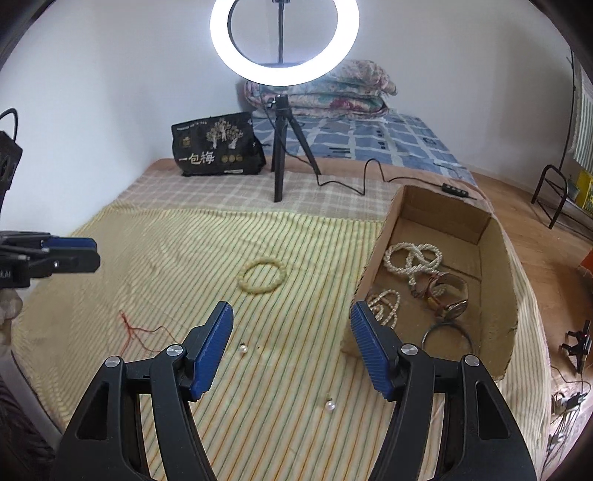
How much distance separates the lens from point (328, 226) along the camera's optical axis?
345mm

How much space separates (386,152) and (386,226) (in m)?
0.485

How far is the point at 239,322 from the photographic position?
0.237 meters

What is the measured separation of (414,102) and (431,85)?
0.631 ft

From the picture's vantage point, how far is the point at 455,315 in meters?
0.194

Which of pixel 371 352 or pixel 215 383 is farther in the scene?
pixel 215 383

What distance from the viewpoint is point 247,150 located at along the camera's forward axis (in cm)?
47.2

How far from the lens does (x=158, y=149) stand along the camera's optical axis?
0.631 metres

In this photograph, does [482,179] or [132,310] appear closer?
[132,310]

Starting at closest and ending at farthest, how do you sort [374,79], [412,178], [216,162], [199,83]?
[412,178] → [216,162] → [199,83] → [374,79]

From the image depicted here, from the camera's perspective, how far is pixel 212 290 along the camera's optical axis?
270 millimetres

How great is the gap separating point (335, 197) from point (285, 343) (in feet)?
0.929

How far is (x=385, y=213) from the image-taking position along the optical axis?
0.370 m

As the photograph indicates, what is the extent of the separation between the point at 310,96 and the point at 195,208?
2.918 feet

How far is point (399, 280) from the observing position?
0.255m

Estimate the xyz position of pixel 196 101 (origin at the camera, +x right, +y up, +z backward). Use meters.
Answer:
(-0.385, 0.585, -0.730)

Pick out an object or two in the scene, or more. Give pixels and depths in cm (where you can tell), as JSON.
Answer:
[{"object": "pale bead bracelet", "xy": [261, 276]}, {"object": "black bag", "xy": [215, 146], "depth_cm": 48.0}, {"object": "cord", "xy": [130, 326]}, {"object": "black tripod", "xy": [280, 148], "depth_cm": 39.3}, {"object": "cardboard box", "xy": [497, 237]}]

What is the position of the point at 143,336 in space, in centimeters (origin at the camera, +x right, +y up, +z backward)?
(-18.3, -11.1, -22.1)
